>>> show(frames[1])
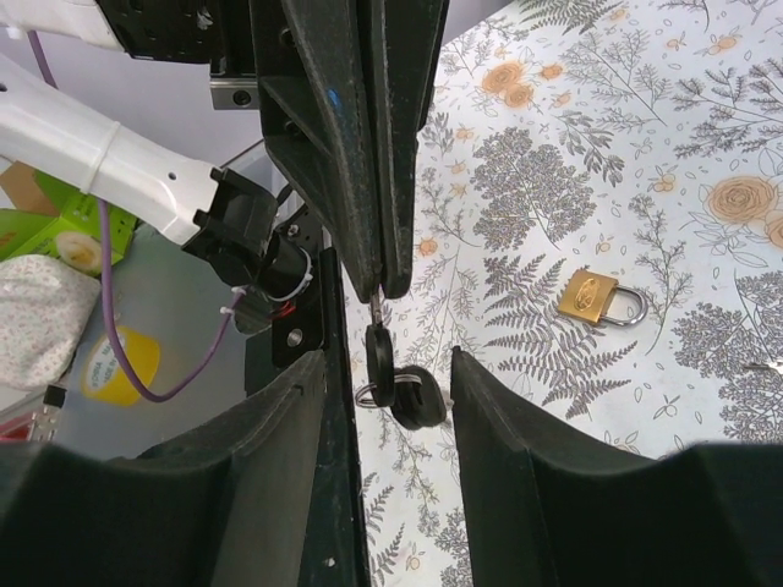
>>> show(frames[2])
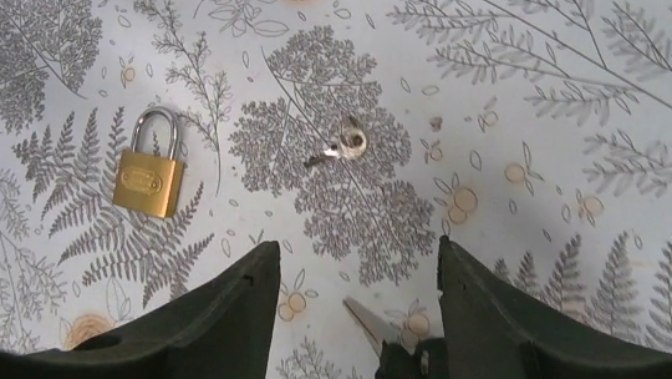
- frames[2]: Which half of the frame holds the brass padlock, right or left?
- Left
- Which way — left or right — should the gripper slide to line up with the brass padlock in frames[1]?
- Right
